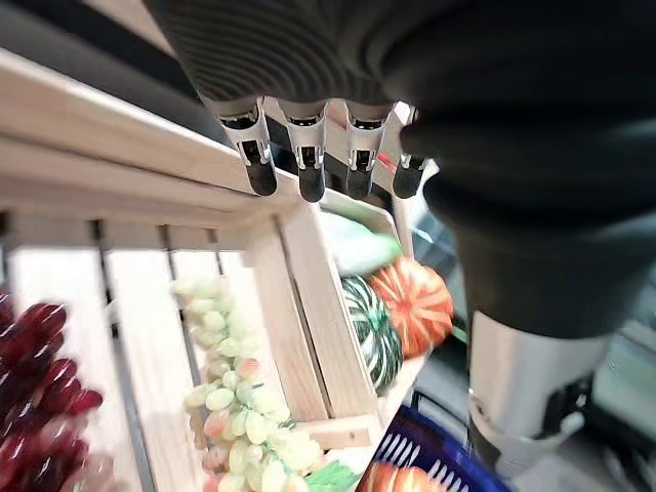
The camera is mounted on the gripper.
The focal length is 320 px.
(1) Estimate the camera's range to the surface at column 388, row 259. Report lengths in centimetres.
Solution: about 70.3 centimetres
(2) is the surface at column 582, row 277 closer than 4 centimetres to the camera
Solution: no
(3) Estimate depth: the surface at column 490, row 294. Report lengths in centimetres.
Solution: about 7.8 centimetres
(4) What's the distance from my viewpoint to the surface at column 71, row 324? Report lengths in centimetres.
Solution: about 28.0 centimetres
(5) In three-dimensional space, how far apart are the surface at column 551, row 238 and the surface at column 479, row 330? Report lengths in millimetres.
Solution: about 36 millimetres
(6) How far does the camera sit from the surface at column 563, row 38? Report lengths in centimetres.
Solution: about 4.2 centimetres
